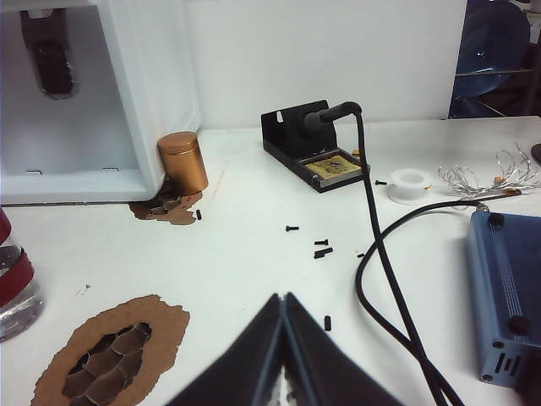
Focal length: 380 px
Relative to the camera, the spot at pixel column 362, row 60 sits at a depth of 64.0 cm.
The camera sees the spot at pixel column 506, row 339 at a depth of 23.0 cm.
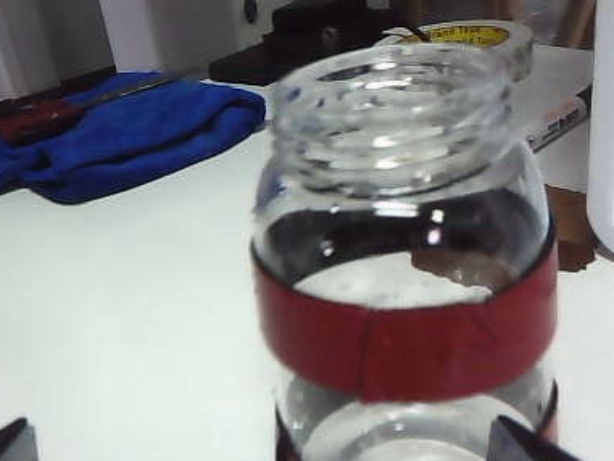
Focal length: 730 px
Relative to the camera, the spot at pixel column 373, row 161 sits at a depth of 13.3 cm.
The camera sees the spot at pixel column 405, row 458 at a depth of 14.7 cm.
